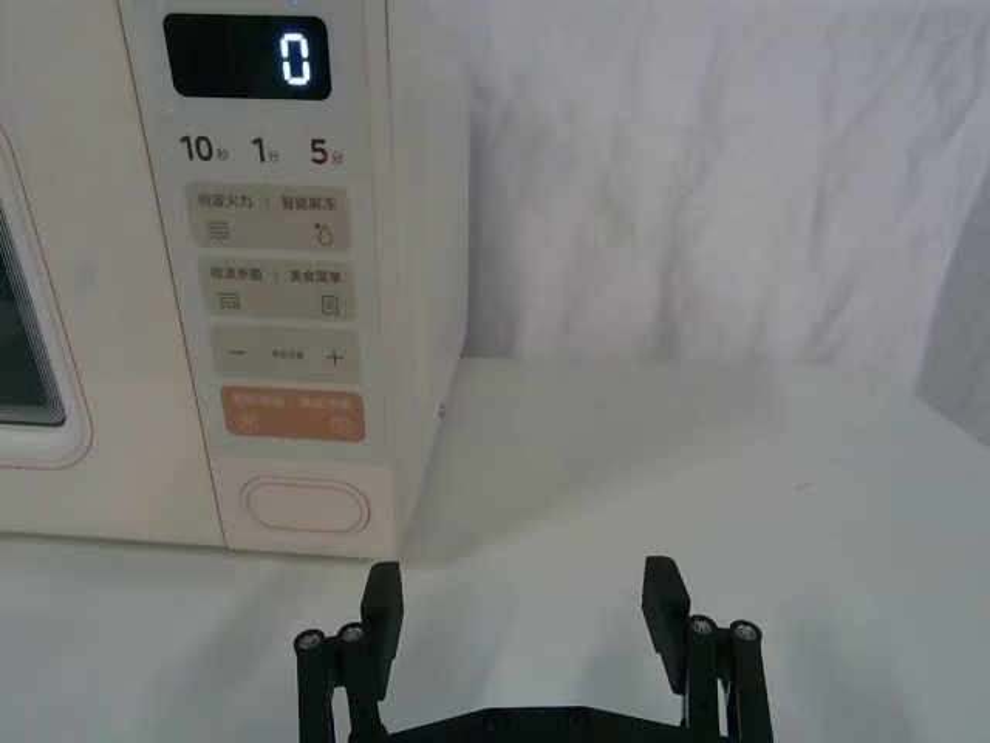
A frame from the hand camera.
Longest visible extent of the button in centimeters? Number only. 5.7
